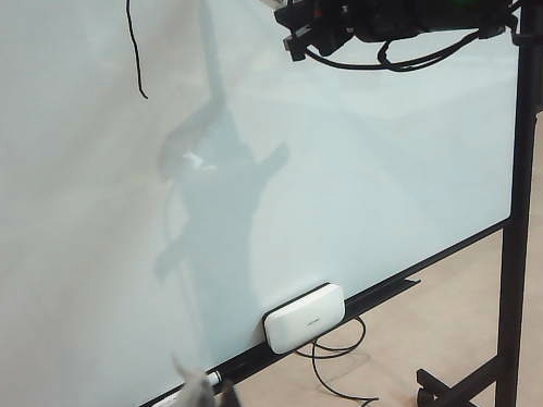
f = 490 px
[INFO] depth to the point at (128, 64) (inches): 19.7
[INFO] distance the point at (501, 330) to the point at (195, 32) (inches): 35.6
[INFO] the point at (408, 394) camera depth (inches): 56.6
